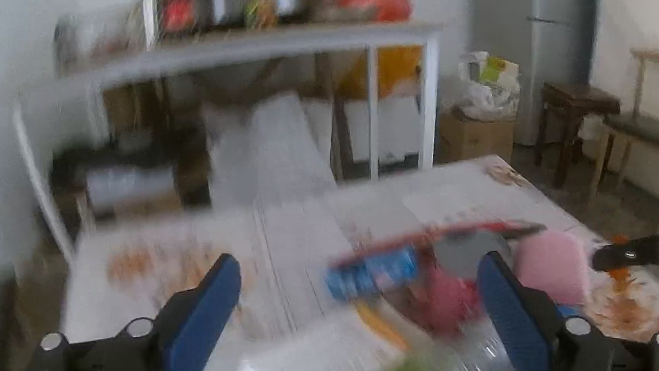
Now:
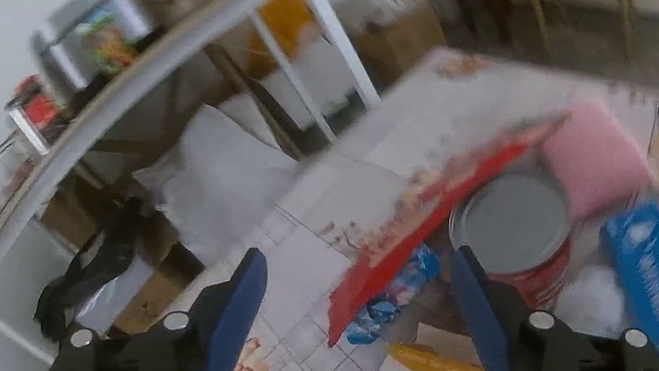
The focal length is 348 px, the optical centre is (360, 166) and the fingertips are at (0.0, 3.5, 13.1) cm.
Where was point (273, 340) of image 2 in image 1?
[268, 268]
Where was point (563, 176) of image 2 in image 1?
[522, 264]
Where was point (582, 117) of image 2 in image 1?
[560, 241]
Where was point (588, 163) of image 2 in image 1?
[545, 267]
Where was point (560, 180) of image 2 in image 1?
[519, 266]
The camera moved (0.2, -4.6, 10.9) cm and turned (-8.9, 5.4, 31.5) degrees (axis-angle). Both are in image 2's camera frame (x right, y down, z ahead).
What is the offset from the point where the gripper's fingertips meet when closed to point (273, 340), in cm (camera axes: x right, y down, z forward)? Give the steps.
In image 1: (268, 268)
Lens distortion: too large to triangulate
Depth by eye ≈ 27.7 cm
Right of the camera ≈ -7.7 cm
Down from the camera ≈ 15.6 cm
Offset = (right, down, depth) - fingertips = (-7.7, 15.6, 27.7) - (0.0, 3.5, 13.1) = (-7.7, 12.1, 14.6) cm
Between the fingers? no
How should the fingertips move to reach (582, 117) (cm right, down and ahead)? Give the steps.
In image 1: (560, 241)
Lens distortion: significant, but it mostly cancels in the depth
Corrected for the turn = (560, 241) rotated by (8.9, -5.4, -31.5) degrees = (515, 85)
Parallax in x = 515 - 582 = -67 px
Pixels from centre = 515 - 360 = 155 px
Depth = (focal length × move right - pixels from centre × move ahead) / parallax = (348 × 0.2 - 155 × 10.9) / (-67) = (69.6 - 1689.5) / (-67) = -1619.9 / (-67) = 24.2 cm
Right of the camera ≈ 18.4 cm
Down from the camera ≈ -4.0 cm
Offset = (right, down, depth) - fingertips = (18.4, -4.0, 24.2) - (0.0, 3.5, 13.1) = (18.4, -7.5, 11.1) cm
Between the fingers? no
